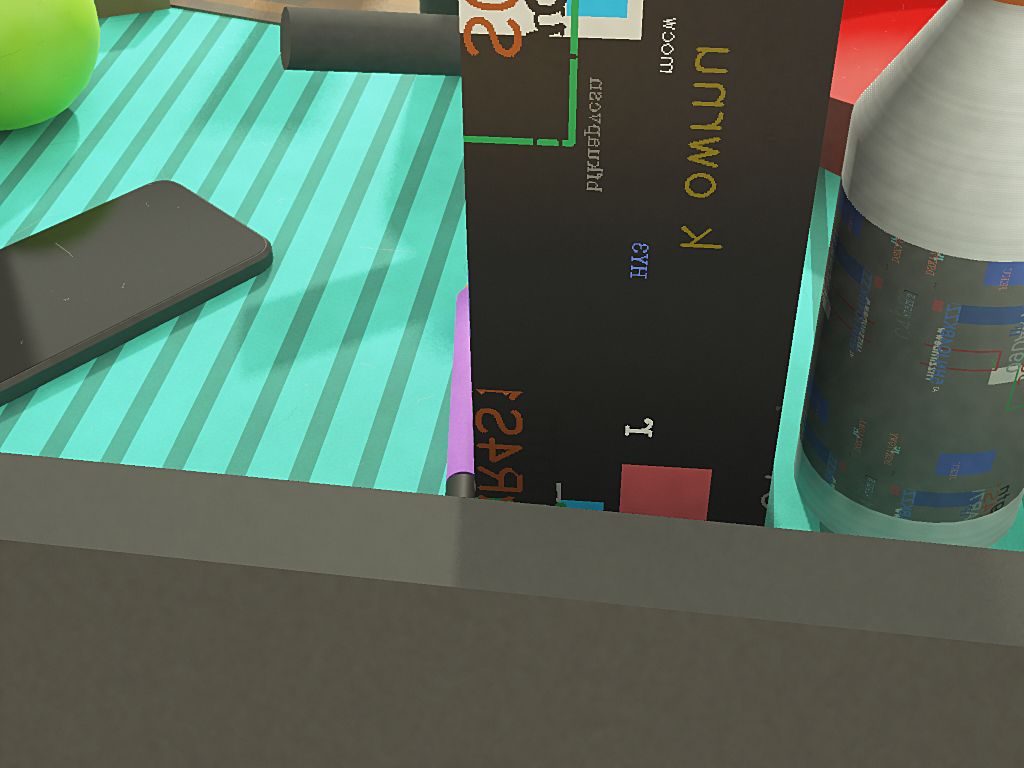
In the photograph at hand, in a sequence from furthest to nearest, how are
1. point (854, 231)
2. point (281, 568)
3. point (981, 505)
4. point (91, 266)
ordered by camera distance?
point (91, 266), point (981, 505), point (854, 231), point (281, 568)

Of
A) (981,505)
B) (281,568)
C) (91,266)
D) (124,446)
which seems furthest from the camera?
(91,266)

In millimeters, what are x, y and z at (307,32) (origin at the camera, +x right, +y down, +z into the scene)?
(-70, -121, 481)

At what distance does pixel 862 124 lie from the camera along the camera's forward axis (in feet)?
1.091

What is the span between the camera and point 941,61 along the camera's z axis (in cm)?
31.4

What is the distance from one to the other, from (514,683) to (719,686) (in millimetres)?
34

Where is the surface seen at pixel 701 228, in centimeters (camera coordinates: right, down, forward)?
(3.3, -2.7, 24.5)

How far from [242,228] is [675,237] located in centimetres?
28.4

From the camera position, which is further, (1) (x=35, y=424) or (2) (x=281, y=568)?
(1) (x=35, y=424)

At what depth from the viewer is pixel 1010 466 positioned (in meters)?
0.368

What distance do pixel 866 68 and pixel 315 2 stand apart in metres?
0.256

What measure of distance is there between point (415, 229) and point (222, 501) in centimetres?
29.0

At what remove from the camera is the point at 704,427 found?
0.898 ft

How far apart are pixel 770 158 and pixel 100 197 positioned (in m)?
0.360

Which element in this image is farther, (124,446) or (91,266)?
(91,266)

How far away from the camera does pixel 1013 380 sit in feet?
1.131

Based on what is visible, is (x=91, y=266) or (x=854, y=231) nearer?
(x=854, y=231)

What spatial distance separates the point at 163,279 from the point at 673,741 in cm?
29.7

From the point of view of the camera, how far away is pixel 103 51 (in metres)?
0.627

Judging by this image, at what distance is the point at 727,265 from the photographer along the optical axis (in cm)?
24.9

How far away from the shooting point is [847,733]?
22.7 cm

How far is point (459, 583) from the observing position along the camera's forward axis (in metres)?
0.219

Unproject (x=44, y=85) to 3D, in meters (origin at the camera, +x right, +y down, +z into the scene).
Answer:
(-0.181, -0.115, 0.541)
